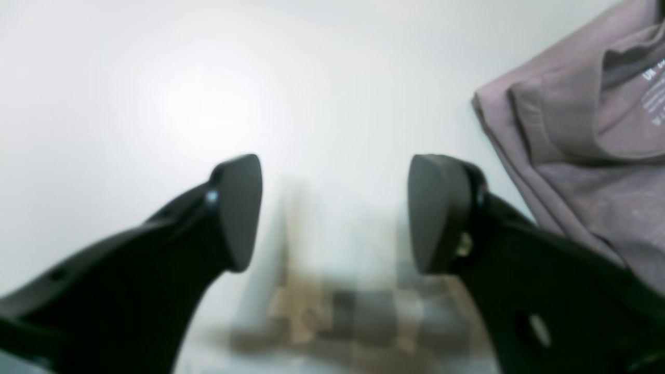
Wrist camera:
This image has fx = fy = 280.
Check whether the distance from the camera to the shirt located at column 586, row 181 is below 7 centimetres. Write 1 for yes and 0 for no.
0
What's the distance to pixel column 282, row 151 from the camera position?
14.7 centimetres
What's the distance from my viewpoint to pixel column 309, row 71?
14.5 centimetres
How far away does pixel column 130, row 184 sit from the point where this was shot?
14.1 centimetres
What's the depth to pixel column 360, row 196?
15.3 centimetres
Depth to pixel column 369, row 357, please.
16.2 centimetres
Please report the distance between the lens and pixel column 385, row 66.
14.8 centimetres
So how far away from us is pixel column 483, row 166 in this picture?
15.9 centimetres
